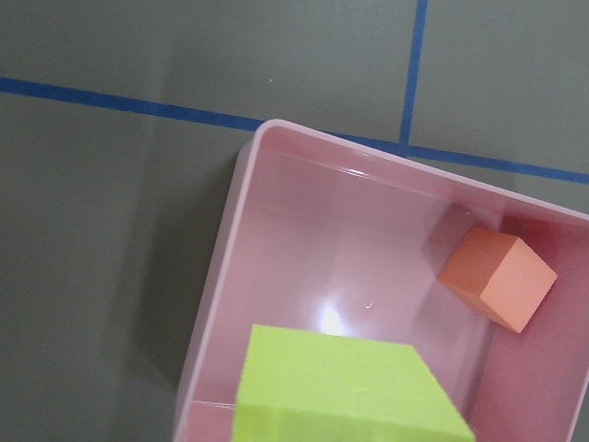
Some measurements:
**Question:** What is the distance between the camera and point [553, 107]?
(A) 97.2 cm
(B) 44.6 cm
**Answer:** B

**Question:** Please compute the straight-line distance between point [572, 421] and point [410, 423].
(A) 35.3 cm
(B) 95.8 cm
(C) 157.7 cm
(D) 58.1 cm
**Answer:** A

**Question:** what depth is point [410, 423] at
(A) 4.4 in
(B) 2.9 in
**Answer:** A

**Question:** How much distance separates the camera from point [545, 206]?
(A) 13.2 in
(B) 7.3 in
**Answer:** A

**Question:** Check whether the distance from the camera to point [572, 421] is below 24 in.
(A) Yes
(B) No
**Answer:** A

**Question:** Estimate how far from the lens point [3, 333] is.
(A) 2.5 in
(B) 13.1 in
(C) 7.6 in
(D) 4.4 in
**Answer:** B

